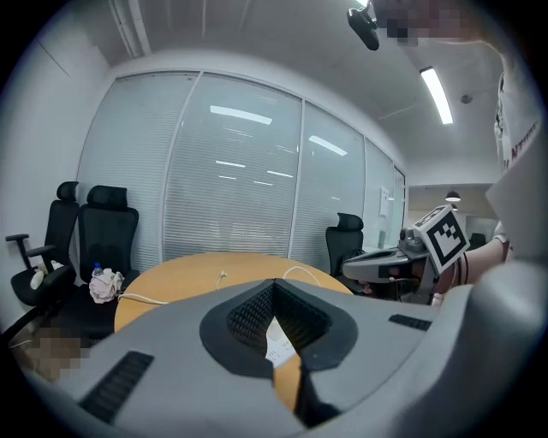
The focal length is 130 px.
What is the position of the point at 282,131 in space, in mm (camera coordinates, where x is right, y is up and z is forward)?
(88, 792, 1062)

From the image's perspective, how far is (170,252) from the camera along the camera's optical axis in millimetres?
832

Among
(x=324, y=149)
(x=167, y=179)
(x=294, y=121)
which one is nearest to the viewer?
(x=167, y=179)

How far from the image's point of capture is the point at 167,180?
0.79 metres

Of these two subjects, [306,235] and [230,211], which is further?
[306,235]

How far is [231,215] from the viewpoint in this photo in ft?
3.21

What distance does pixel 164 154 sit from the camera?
757 millimetres

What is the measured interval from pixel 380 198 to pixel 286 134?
176.1 centimetres

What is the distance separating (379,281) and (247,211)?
95.6cm

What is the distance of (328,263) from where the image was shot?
1.35 metres

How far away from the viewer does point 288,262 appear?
0.92 metres

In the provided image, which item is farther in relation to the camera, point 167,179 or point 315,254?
point 315,254

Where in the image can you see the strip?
[278,346]

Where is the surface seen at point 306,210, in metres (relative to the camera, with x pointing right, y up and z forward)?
(0.316, 0.056, 1.191)

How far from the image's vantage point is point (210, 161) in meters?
0.89

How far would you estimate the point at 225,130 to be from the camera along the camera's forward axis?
0.90 metres

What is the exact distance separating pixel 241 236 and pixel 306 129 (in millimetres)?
1207

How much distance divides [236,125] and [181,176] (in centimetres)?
60.8
